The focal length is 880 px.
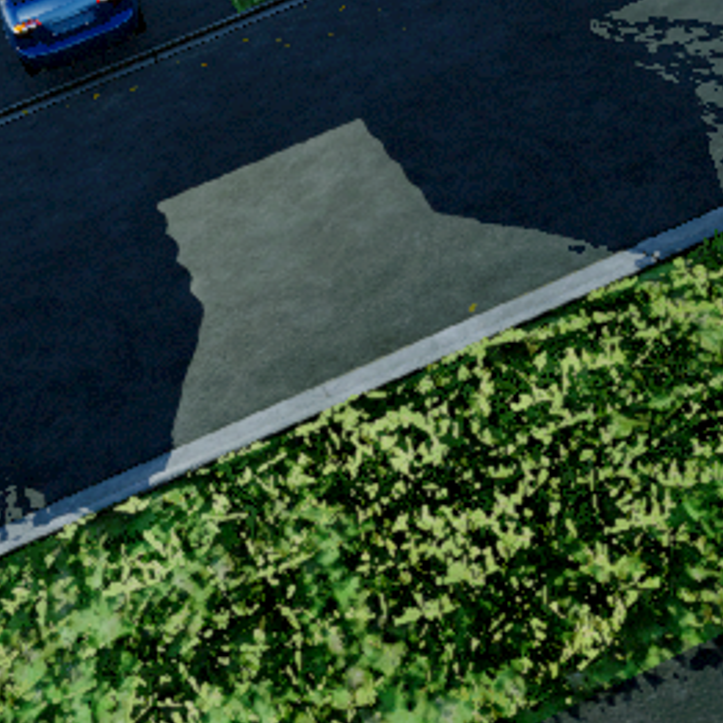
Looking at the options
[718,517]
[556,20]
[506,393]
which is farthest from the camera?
[556,20]

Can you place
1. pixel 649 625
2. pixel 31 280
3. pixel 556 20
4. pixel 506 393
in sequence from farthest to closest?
1. pixel 556 20
2. pixel 31 280
3. pixel 506 393
4. pixel 649 625

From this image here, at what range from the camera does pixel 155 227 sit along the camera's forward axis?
891cm

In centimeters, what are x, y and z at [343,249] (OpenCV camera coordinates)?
(-18, -103, 805)

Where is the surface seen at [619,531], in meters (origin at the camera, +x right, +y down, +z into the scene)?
(1.58, 1.04, 5.51)

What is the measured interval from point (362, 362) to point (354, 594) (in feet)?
6.85

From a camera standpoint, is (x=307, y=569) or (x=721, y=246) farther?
(x=721, y=246)

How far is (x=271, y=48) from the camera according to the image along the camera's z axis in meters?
11.0

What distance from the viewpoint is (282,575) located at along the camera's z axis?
5.70m

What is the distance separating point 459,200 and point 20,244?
4.66 m

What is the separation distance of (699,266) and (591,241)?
913 mm

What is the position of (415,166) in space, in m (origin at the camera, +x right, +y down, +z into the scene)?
(0.51, -1.91, 8.66)

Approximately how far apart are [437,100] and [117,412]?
187 inches

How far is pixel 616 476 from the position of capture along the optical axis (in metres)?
5.79

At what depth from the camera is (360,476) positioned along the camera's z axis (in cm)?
628

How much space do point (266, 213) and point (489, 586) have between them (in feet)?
15.2

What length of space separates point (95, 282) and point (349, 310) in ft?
8.90

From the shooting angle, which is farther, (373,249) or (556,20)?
(556,20)

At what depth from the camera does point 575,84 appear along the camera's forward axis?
903 cm

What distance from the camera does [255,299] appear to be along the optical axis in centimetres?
785

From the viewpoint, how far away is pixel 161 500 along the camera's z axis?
645cm

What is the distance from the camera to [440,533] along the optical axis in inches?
224

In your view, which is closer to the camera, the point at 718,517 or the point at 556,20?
the point at 718,517
